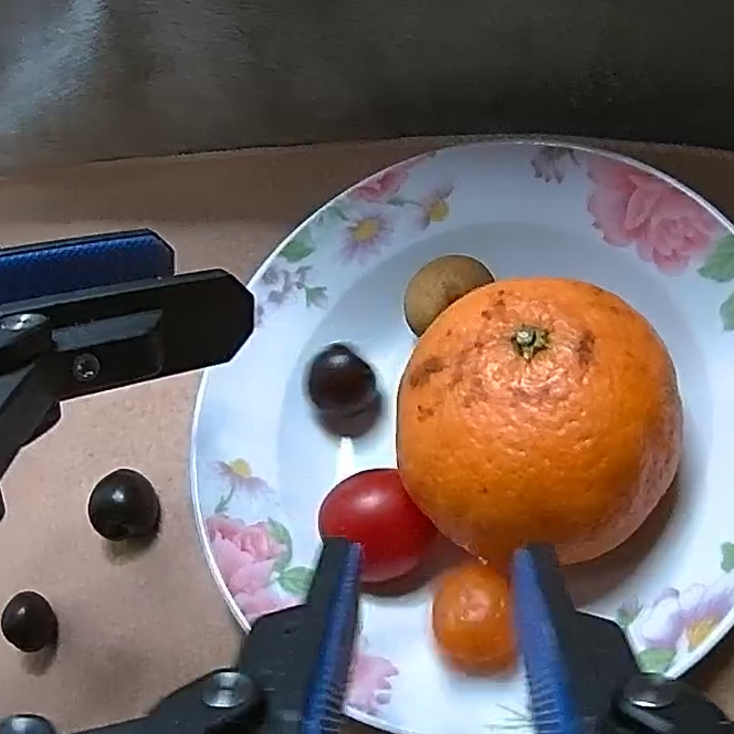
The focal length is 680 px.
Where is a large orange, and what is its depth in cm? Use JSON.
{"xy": [538, 416], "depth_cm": 13.9}
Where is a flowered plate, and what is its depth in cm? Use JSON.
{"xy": [569, 211], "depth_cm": 19.9}
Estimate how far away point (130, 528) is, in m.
0.22
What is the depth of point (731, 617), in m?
0.14
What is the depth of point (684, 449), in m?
0.17
